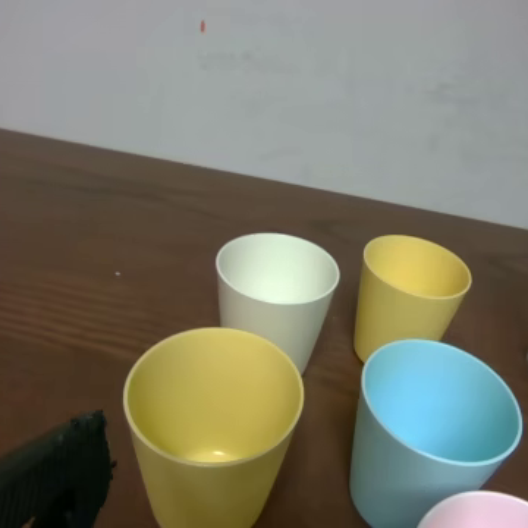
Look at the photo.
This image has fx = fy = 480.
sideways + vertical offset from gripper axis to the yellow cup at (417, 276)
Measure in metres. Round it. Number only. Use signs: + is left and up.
[-0.07, -0.09]

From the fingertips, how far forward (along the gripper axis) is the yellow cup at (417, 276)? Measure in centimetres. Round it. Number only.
25

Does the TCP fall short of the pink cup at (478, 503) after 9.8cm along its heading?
no

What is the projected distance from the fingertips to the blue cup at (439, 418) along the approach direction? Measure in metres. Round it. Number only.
0.13

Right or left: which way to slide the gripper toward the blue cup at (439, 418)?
right

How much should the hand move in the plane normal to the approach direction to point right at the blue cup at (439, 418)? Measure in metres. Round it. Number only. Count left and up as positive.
[-0.06, -0.13]

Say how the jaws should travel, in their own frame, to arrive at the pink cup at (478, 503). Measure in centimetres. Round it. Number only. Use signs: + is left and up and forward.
[-7, -11, 7]

